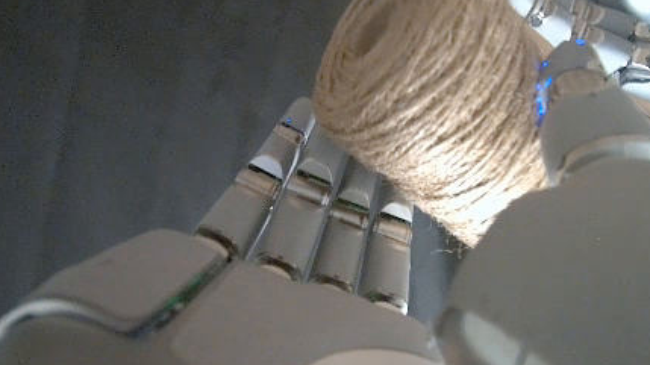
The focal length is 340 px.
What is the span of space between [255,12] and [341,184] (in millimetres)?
404

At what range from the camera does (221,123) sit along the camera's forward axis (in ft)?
1.55

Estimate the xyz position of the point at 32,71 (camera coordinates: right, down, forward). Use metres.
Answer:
(-0.322, -0.111, 0.409)

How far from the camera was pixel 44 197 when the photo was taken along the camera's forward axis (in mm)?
432

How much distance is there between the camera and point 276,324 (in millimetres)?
63

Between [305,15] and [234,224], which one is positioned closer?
[234,224]

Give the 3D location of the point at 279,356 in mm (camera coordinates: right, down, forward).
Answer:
(-8, 28, 57)

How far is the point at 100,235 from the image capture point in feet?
1.50

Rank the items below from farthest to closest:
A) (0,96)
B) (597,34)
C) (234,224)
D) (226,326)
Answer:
(0,96) > (597,34) > (234,224) > (226,326)

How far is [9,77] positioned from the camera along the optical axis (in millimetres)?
405

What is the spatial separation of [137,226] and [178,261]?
45.1 cm

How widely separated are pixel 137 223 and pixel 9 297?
0.16 metres

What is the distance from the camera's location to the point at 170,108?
45.2 centimetres

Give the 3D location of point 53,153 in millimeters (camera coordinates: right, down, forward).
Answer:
(-318, -30, 428)

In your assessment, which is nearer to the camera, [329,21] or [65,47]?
[65,47]

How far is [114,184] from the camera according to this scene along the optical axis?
450 millimetres

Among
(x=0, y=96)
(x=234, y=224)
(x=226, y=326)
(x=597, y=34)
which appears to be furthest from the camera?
(x=0, y=96)

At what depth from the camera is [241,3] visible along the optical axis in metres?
0.45

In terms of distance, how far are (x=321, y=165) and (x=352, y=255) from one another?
0.03 metres

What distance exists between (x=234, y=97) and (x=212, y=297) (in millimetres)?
435

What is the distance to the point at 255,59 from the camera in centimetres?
46.9

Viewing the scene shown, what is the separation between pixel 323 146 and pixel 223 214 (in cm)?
4.4

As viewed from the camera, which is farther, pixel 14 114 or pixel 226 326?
pixel 14 114
